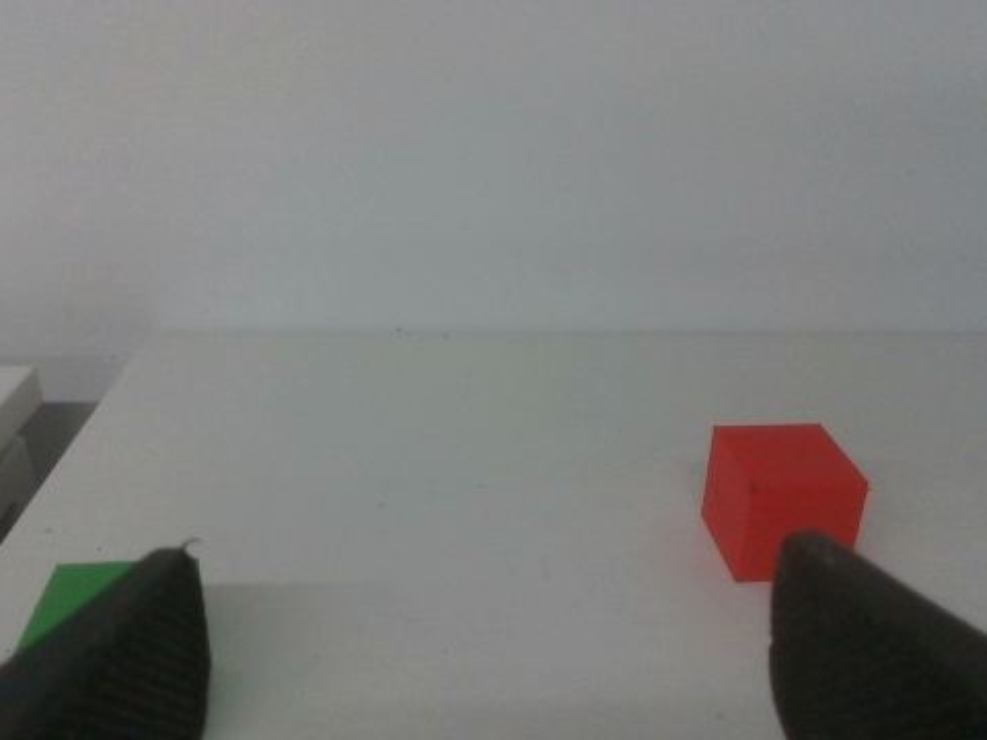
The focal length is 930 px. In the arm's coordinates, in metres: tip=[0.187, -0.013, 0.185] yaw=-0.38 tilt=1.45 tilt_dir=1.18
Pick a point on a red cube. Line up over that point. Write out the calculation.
Red cube: at (782, 500)
Where the gripper would land: below the image
Offset right in the image ≈ 0.143 m
Offset up in the image ≈ 0.237 m
Image right, in the arm's axes = (cos(yaw), sin(yaw)) = (cos(-0.38), sin(-0.38)) = (0.929, -0.371)
Image up, in the arm's axes = (-sin(yaw), cos(yaw)) = (0.371, 0.929)
Move = offset right × image right + offset up × image up = 0.143 × (0.929, -0.371) + 0.237 × (0.371, 0.929) = (0.221, 0.167) m
New position = tip + move = (0.187, -0.013) + (0.221, 0.167) = (0.408, 0.154) m
Distance to move = √(0.221² + 0.167²) = 0.277 m
Lined up before moving (within 0.02 m)? 0.277 ≥ 0.02, so no
